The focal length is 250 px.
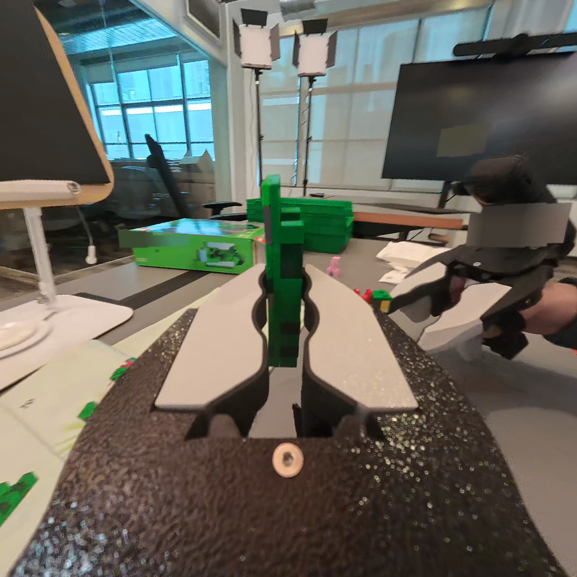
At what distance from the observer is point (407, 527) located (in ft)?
0.140

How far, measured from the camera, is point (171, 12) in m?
2.666

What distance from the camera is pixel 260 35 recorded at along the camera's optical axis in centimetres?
165.0

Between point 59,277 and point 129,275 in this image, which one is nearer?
point 129,275

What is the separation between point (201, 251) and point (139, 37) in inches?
197.61

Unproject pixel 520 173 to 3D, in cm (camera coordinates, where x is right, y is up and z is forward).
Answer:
(17.6, 8.7, 19.2)

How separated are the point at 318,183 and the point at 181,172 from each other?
2255mm

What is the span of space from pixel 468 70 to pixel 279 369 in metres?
3.133

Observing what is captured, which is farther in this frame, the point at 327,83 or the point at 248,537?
the point at 327,83

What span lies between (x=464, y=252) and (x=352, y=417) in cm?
27.0

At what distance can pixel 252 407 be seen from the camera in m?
0.074

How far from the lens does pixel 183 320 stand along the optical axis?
0.292 ft

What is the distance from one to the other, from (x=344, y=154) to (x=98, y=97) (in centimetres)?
487.8

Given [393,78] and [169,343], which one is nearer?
[169,343]

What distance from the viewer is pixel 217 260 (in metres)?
0.506

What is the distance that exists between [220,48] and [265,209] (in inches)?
190.73

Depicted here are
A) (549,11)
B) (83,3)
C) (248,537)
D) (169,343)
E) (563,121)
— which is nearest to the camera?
(248,537)

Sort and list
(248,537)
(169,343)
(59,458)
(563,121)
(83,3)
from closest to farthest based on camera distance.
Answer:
(248,537) < (169,343) < (59,458) < (563,121) < (83,3)

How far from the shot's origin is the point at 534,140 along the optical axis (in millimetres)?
2181

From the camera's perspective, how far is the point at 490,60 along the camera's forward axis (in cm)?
209.5

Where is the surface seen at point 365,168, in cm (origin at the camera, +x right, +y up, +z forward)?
(119.0, 188.3, 390.6)

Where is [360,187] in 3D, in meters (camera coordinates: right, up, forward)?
(1.138, 1.631, 4.019)

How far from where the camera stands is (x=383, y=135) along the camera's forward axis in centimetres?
368.4
